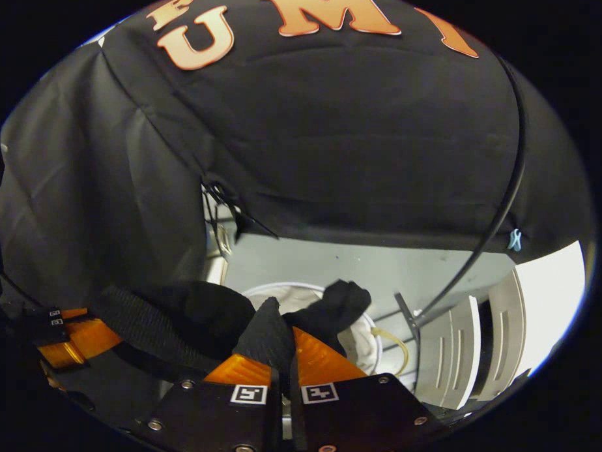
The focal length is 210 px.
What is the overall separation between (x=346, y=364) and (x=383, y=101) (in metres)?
0.67

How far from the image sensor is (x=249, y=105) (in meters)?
0.57

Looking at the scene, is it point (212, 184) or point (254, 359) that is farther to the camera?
point (212, 184)

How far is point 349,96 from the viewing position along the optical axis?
1.600 ft

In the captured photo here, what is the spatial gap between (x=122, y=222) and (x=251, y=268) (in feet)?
2.20

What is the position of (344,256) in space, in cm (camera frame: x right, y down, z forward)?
(22.1, 17.0, 102.5)

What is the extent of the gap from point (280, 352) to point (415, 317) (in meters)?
0.96

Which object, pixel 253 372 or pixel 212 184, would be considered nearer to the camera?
pixel 253 372

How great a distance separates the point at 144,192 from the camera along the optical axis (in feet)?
2.25

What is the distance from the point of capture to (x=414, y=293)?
85.4 cm

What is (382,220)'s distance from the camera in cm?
89.0

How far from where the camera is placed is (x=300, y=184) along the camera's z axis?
2.738 ft

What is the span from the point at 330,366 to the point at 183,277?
97.3 centimetres

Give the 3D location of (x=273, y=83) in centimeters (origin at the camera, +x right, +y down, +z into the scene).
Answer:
(-6.5, -49.2, 48.6)

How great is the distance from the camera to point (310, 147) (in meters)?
0.68

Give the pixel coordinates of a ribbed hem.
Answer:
(140, 326)

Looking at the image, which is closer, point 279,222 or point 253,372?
point 253,372

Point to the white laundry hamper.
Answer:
(365,342)

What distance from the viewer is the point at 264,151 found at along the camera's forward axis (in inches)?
29.02
